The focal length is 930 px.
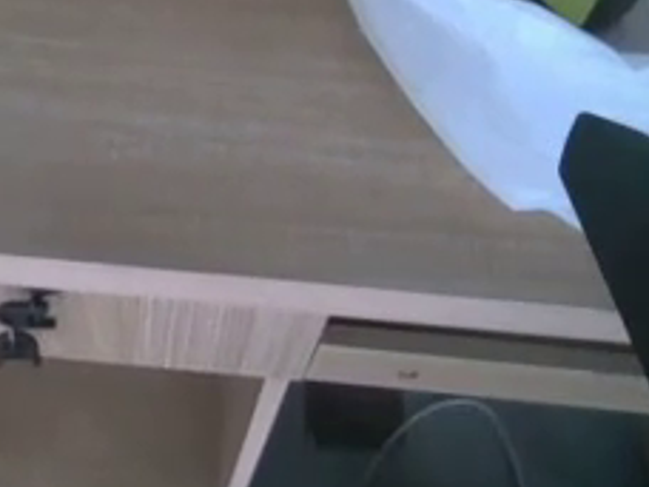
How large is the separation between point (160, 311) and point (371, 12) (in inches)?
7.05

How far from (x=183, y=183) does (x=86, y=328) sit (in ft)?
0.36

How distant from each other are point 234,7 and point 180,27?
3.3cm

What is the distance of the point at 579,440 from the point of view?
3.863 ft

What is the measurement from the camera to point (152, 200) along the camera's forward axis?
0.42 metres

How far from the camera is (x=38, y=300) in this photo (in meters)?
0.43

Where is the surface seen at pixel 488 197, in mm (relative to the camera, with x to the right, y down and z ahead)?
(71, -21, 458)

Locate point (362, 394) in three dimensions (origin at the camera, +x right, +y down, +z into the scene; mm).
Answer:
(36, 177, 1152)

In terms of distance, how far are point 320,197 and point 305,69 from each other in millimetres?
78

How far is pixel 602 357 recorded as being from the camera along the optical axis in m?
0.54

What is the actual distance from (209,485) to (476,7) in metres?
0.70

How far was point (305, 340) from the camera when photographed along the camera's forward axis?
50.2 cm

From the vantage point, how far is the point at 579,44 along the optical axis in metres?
0.36

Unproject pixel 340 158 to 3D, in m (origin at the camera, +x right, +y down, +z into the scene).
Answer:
(0.004, -0.040, 0.453)

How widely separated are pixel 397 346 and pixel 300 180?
12.3cm

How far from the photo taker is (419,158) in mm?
462

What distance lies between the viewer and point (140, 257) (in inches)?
15.79

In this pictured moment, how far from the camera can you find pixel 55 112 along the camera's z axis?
17.04 inches
